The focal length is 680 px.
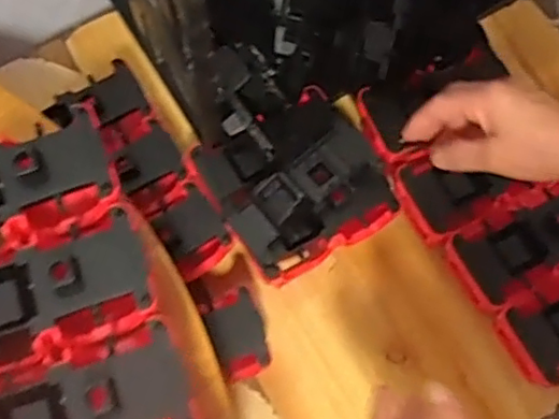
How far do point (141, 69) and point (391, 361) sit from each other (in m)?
0.439

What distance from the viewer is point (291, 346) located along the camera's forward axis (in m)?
0.699

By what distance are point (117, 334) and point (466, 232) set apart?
363mm

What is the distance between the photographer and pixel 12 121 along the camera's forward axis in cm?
58.0

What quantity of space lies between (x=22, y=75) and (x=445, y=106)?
1.769ft

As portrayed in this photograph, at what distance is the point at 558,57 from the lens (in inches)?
31.85

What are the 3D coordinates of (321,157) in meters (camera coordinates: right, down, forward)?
(0.041, -0.050, 0.654)

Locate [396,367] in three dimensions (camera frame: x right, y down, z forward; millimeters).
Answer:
(118, 161, 695)

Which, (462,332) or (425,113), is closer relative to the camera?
(425,113)

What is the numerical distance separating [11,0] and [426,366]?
26.83 inches

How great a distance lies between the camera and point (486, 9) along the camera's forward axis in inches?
31.88

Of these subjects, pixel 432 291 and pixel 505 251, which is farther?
pixel 432 291

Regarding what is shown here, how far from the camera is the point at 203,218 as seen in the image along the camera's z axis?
0.653m

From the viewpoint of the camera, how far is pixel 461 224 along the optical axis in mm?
671

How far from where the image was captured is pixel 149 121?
68.2 centimetres

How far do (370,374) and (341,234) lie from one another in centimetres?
15.1

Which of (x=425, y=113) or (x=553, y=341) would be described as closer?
(x=425, y=113)

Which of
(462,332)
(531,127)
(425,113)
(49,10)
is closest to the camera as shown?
(531,127)

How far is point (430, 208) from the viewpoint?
67.8cm

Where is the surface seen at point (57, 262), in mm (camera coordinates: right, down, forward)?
(-142, 34, 427)

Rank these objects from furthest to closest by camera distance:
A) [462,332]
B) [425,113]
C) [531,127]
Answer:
[462,332], [425,113], [531,127]

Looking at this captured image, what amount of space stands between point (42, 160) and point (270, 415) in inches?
14.08

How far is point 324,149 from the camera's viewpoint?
0.652 m
